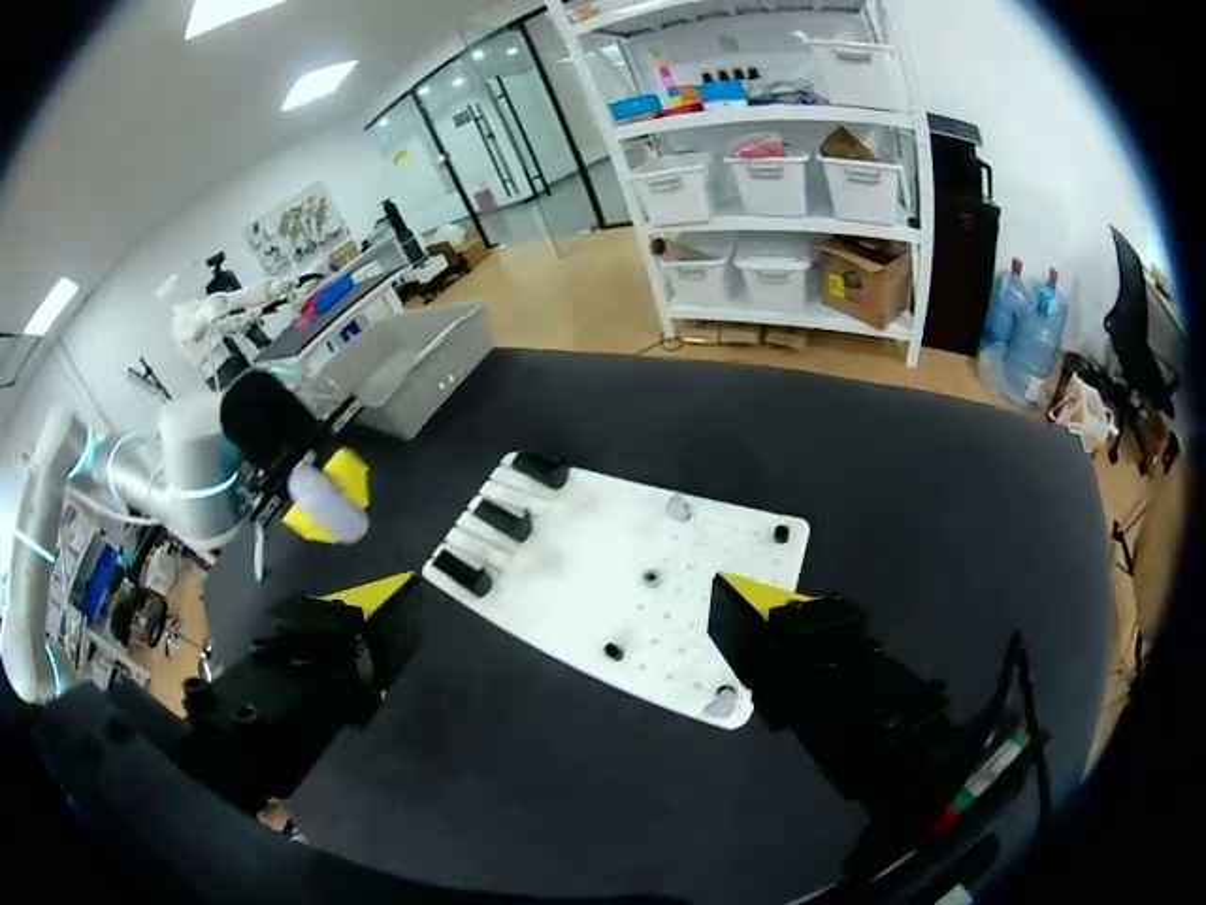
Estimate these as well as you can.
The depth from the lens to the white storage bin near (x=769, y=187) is 1.036 m.
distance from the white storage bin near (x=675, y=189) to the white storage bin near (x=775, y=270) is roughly 0.484 m
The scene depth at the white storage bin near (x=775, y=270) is 1.291 m.
